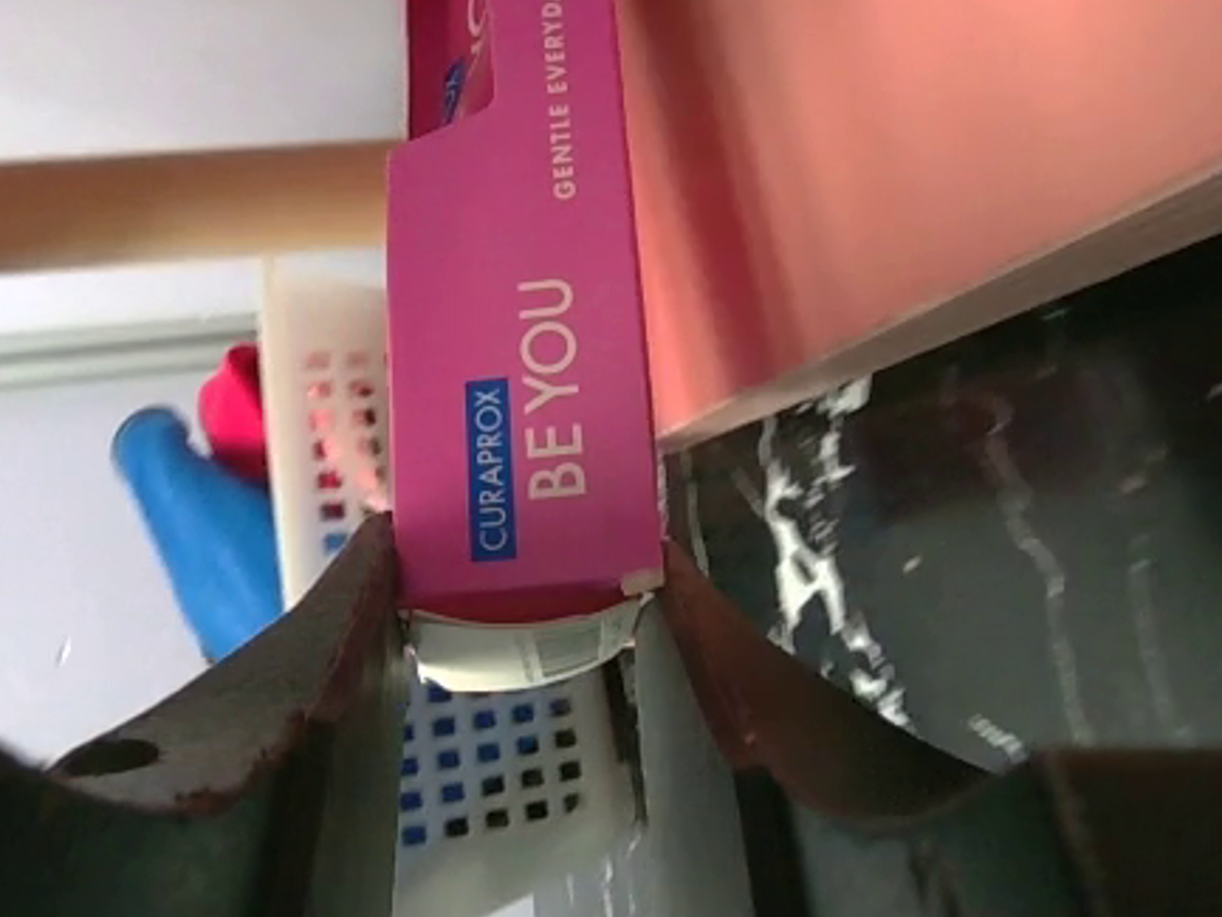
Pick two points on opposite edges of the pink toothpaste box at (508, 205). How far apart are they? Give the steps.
Physical size ≈ 3.0 cm
Edges: (387, 215), (629, 196)
Apparent size = √((629 − 387)² + (215 − 196)²) = 243 px
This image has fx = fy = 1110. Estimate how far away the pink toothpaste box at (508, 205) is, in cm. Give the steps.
Distance from the camera = focal length × physical size / apparent size = 1110 × 3.0 / 243 = 13.7 cm
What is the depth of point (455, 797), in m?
0.350
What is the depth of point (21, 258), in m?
0.287
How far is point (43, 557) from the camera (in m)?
0.713
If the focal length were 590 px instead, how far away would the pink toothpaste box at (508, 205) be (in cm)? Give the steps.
Distance from the camera = focal length × physical size / apparent size = 590 × 3.0 / 243 = 7.3 cm
